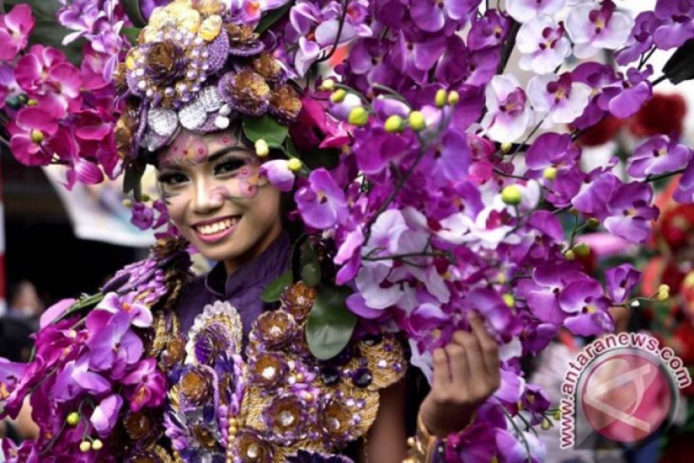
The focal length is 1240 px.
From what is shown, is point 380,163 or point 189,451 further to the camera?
point 189,451

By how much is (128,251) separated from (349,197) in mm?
8306

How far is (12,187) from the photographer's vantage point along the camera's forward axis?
9266 mm

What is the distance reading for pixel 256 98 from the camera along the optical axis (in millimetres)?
2096

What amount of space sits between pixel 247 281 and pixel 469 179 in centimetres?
53

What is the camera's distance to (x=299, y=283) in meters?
2.13

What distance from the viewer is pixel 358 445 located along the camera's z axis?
6.99 ft

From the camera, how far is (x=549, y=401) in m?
2.20

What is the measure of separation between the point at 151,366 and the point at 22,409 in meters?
0.43

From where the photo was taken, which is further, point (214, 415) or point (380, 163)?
point (214, 415)

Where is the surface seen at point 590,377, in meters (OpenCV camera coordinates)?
(0.45, 0.27, 2.30)

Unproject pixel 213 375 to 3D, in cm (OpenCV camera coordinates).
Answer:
(-23, 25, 216)

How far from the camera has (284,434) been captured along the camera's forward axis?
6.79 feet

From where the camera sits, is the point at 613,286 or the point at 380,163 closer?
the point at 380,163

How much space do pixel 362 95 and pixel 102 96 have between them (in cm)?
68

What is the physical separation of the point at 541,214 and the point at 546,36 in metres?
0.29

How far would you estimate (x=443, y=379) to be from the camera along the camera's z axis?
1.79 m

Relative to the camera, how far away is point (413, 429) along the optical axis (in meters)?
2.16

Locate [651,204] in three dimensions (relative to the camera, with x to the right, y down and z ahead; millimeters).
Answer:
(508, -45, 2074)

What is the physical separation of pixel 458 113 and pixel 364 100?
235mm

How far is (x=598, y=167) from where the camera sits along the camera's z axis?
208 cm
